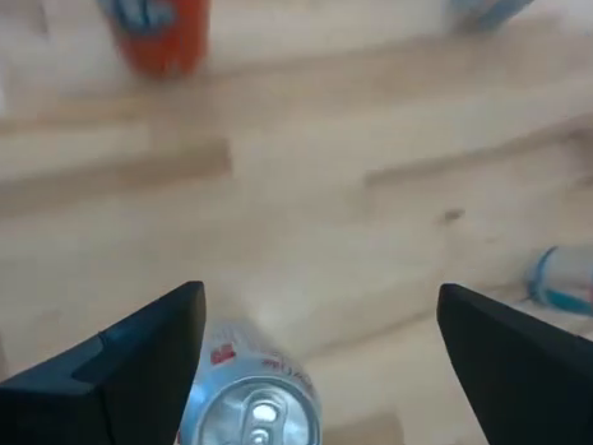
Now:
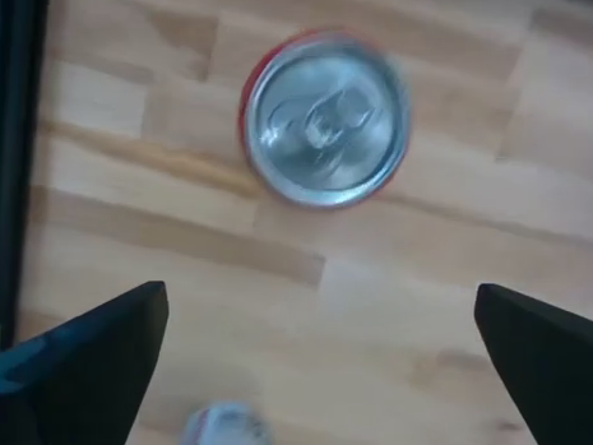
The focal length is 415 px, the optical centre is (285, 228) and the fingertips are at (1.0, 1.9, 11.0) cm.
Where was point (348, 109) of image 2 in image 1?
out of view
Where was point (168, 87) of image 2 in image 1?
[16, 54]
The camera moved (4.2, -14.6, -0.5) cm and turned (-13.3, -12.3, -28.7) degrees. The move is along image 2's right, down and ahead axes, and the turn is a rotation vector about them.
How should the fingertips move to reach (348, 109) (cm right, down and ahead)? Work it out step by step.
In image 1: out of view, so can't triangulate
Estimated depth ≈ 14.1 cm
Right of the camera = (x - centre x) × depth / focal length = (348 - 285) × 14.1 / 415 = 2.1 cm
Down from the camera = (y - centre y) × depth / focal length = (109 - 228) × 14.1 / 415 = -4.0 cm
Offset = (right, down, depth) - fingertips = (2.1, -4.0, 14.1) - (1.0, 1.9, 11.0) = (1.1, -5.9, 3.1) cm
Between the fingers? no
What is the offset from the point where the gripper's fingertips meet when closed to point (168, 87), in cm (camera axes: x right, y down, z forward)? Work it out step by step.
In image 1: (16, 54)
Lens distortion: small
Without the rotation = (16, 54) rotated by (13.3, 12.3, 28.7) degrees = (237, -148)
Disparity in y = -148 - 87 = -235 px
Pixels from centre = -148 - 228 = -376 px
Depth = (focal length × move down - pixels from centre × move ahead) / disparity = (415 × (-14.6) - (-376) × (-0.5)) / (-235) = (-6059 - 188) / (-235) = -6247 / (-235) = 26.6 cm
Right of the camera = (x - centre x) × depth / focal length = (168 - 285) × 26.6 / 415 = -7.5 cm
Down from the camera = (y - centre y) × depth / focal length = (87 - 228) × 26.6 / 415 = -9.0 cm
Offset = (right, down, depth) - fingertips = (-7.5, -9.0, 26.6) - (1.0, 1.9, 11.0) = (-8.5, -10.9, 15.6) cm
Between the fingers? no
